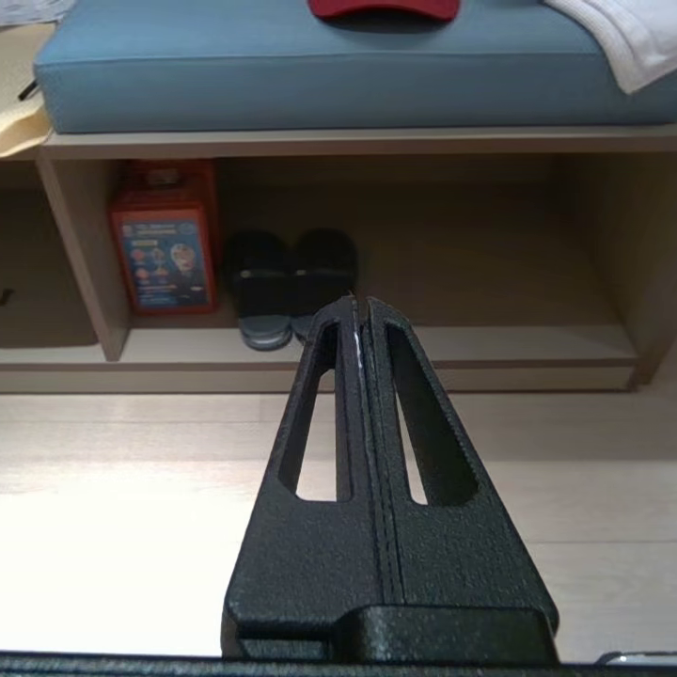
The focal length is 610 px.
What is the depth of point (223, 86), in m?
0.65
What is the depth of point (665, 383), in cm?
97.2
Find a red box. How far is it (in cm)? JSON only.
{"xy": [159, 214], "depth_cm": 86.7}
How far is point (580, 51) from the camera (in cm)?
63.1
